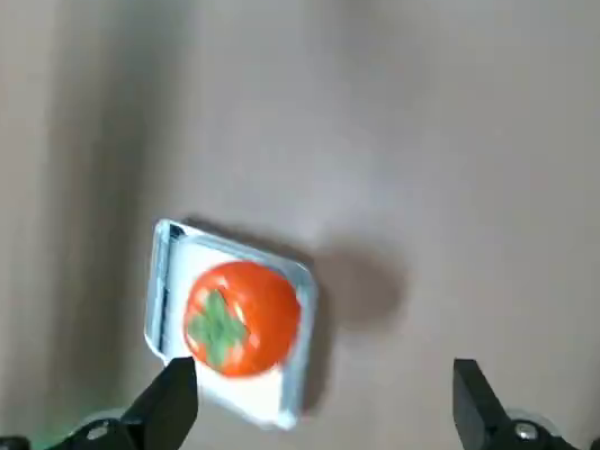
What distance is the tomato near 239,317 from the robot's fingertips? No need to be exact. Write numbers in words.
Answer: Nineteen centimetres.
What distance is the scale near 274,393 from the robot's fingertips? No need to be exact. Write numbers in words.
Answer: Thirty centimetres.
